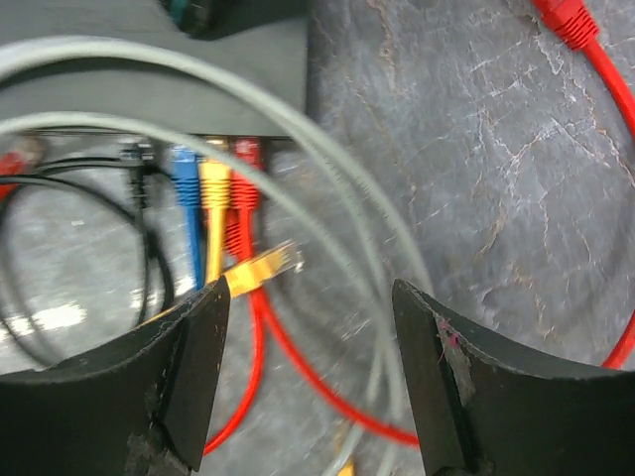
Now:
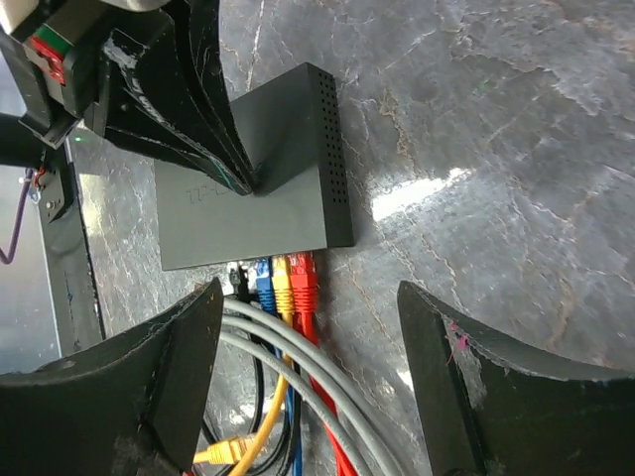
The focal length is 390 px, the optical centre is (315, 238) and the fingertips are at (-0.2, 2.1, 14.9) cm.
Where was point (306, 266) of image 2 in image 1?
[256, 157]
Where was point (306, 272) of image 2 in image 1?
[256, 163]
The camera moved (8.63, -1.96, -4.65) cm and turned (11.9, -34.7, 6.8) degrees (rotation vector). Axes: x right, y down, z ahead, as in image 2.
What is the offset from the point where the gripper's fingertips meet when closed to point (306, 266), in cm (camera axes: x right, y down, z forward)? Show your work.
In image 1: (256, 157)
Lens distortion: small
Without the rotation = (256, 157) rotated by (-11.9, 34.7, -6.8) degrees = (500, 231)
Parallax in x = 500 - 306 = 194 px
Pixels from centre = 500 - 315 = 185 px
Depth = (focal length × move right - pixels from centre × move ahead) / parallax = (390 × 8.63 - 185 × (-4.65)) / 194 = (3365.7 - (-860.25)) / 194 = 4225.95 / 194 = 21.8 cm
Right of the camera = (x - centre x) × depth / focal length = (306 - 315) × 21.8 / 390 = -0.5 cm
Down from the camera = (y - centre y) × depth / focal length = (266 - 238) × 21.8 / 390 = 1.6 cm
Offset = (right, down, depth) - fingertips = (-0.5, 1.6, 21.8) - (-0.2, 2.1, 14.9) = (-0.3, -0.5, 6.9) cm
Between the fingers? no
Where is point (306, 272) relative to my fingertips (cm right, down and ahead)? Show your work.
In image 1: (256, 163)
Lens distortion: small
Without the rotation = (256, 163) rotated by (-11.9, 34.7, -6.8) degrees = (501, 237)
Parallax in x = 501 - 306 = 195 px
Pixels from centre = 501 - 315 = 186 px
Depth = (focal length × move right - pixels from centre × move ahead) / parallax = (390 × 8.63 - 186 × (-4.65)) / 195 = (3365.7 - (-864.9)) / 195 = 4230.6 / 195 = 21.7 cm
Right of the camera = (x - centre x) × depth / focal length = (306 - 315) × 21.7 / 390 = -0.5 cm
Down from the camera = (y - centre y) × depth / focal length = (272 - 238) × 21.7 / 390 = 1.9 cm
Offset = (right, down, depth) - fingertips = (-0.5, 1.9, 21.7) - (-0.2, 2.1, 14.9) = (-0.3, -0.2, 6.8) cm
Between the fingers? no
